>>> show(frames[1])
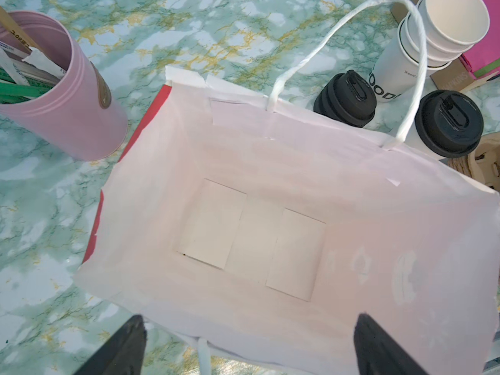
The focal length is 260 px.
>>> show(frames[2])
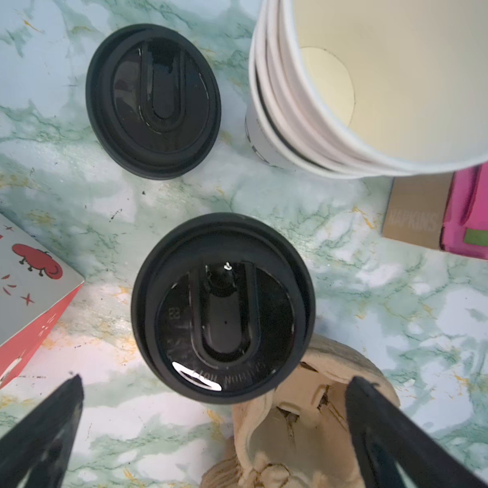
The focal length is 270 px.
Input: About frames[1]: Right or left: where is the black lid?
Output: Right.
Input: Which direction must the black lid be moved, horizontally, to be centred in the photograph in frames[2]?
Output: Right.
